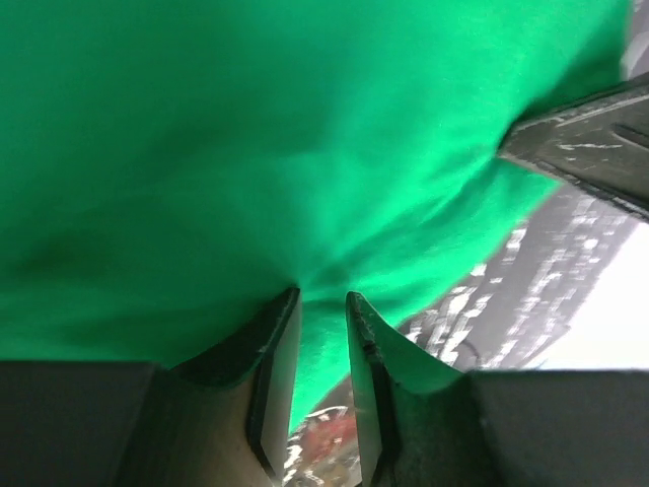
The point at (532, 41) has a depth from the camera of 13.1 centimetres.
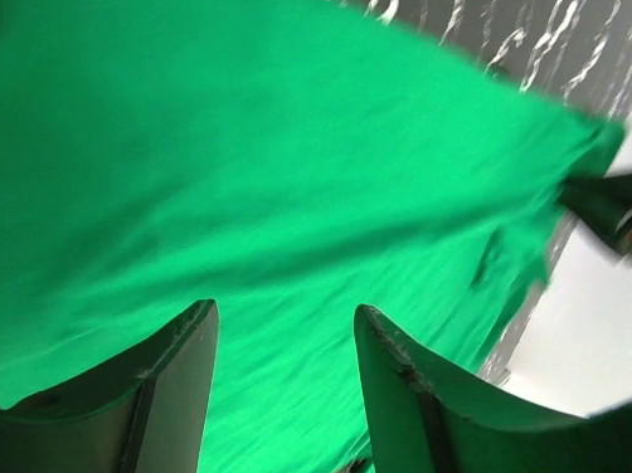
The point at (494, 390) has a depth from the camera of 8.4 centimetres.
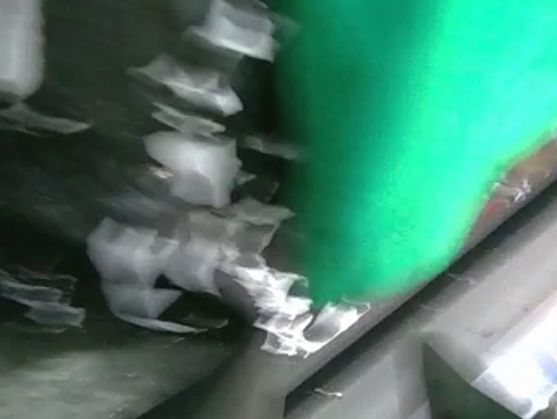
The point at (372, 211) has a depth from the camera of 10.8 centimetres.
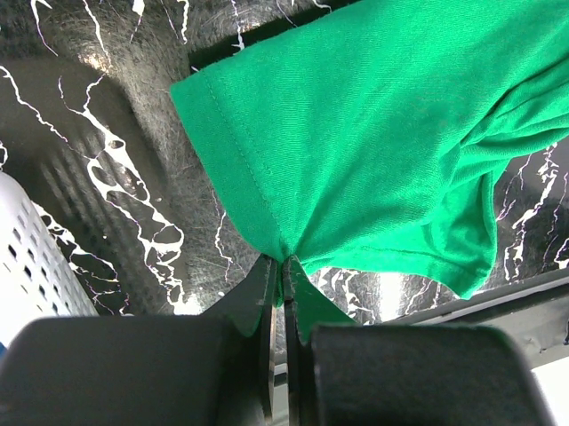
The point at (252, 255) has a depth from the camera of 23.5 centimetres.
